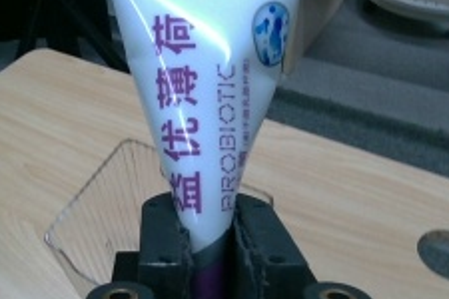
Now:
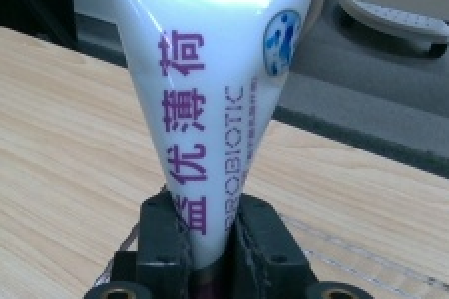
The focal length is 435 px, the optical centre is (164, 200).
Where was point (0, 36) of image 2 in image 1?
[47, 57]
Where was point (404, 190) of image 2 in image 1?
[313, 152]
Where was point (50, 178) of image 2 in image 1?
[80, 152]
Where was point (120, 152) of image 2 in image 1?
[125, 134]
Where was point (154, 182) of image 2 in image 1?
[146, 152]
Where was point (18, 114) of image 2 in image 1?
[60, 112]
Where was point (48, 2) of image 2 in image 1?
[87, 11]
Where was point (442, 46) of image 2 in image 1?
out of view
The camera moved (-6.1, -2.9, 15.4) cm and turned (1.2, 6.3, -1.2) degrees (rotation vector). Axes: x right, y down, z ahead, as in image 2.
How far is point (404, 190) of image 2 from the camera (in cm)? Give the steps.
Match in image 1: (313, 152)
Lens distortion: small
With the camera's turn undone = (313, 152) rotated by (-1.2, -6.3, 1.2) degrees = (262, 165)
Shift in x = 262 - 404 = -142 px
Pixels from centre = 262 - 164 = 98 px
Depth = (focal length * move right - pixels from centre * move ahead) / shift = (435 * (-6.1) - 98 * 15.4) / (-142) = (-2653.5 - 1509.2) / (-142) = -4162.7 / (-142) = 29.3 cm
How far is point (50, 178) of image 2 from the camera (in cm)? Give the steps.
Match in image 1: (80, 152)
Lens distortion: small
With the camera's turn undone = (80, 152) rotated by (-1.2, -6.3, 1.2) degrees = (30, 158)
Shift in x = 30 - 50 = -20 px
Pixels from centre = 30 - 164 = -134 px
Depth = (focal length * move right - pixels from centre * move ahead) / shift = (435 * (-6.1) - (-134) * 15.4) / (-20) = (-2653.5 - (-2063.6)) / (-20) = -589.9 / (-20) = 29.5 cm
